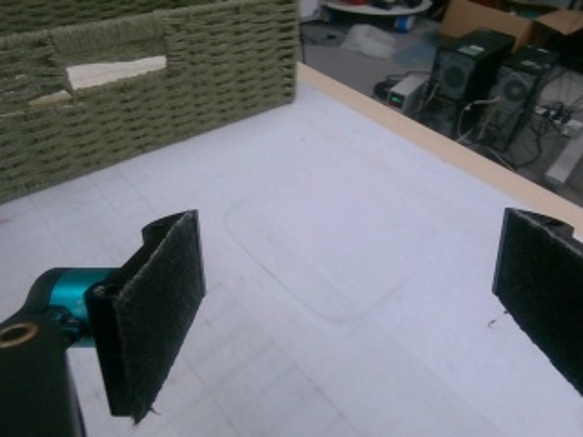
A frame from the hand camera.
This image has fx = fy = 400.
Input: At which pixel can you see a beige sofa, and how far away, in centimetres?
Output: No beige sofa in view, so I can't say.
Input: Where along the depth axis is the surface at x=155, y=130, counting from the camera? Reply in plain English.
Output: 38.0cm, roughly.
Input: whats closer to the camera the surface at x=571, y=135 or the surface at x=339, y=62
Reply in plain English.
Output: The surface at x=571, y=135, I think.
